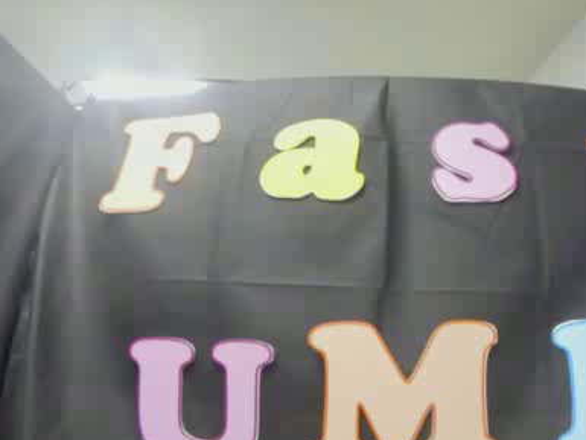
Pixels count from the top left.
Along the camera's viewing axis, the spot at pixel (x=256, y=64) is 80.4 inches out.
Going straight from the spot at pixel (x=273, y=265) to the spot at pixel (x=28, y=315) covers 24.6 inches.
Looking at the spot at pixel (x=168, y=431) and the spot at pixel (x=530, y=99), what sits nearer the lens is the spot at pixel (x=168, y=431).
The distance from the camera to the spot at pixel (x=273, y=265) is 43.3 inches.
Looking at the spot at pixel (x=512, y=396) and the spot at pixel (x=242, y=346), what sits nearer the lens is the spot at pixel (x=512, y=396).
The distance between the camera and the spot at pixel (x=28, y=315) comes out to 42.8 inches.
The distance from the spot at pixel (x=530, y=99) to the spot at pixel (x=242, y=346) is 42.2 inches.
